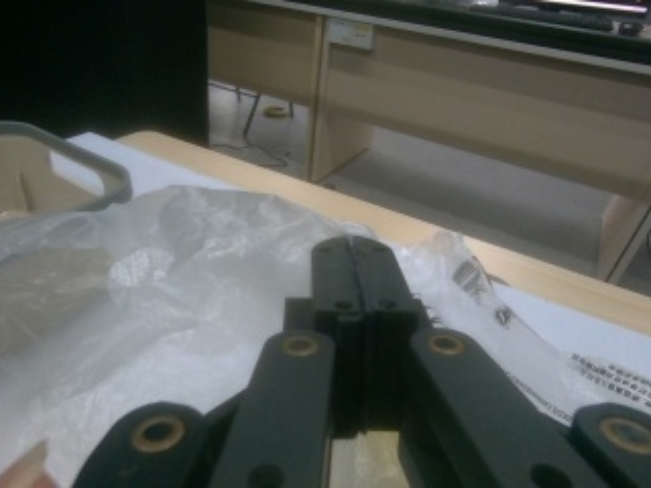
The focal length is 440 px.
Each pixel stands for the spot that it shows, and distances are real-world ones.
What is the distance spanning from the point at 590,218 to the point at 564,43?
1039 millimetres

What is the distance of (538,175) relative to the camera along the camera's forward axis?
2381 mm

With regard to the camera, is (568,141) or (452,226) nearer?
(568,141)

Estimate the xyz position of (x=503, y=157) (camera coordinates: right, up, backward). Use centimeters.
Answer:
(62.1, 30.2, -156.6)

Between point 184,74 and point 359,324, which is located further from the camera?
point 184,74

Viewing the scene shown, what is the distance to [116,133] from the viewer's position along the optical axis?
4.277 ft

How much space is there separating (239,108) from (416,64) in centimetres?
148.1

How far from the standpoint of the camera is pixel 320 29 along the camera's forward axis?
1.626 metres

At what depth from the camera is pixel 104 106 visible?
124.1cm

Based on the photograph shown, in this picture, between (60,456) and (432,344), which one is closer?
(432,344)

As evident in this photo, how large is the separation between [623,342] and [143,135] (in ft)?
2.114

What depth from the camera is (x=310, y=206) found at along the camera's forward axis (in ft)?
1.740

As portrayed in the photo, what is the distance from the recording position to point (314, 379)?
0.062m

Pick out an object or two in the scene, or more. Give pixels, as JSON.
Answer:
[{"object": "bag", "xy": [133, 295]}]

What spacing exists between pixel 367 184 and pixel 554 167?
81.8 cm

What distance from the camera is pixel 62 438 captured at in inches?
9.34

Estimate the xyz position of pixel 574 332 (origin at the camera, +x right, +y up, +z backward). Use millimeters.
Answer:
(205, -73, -371)

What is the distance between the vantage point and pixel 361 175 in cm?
216.0
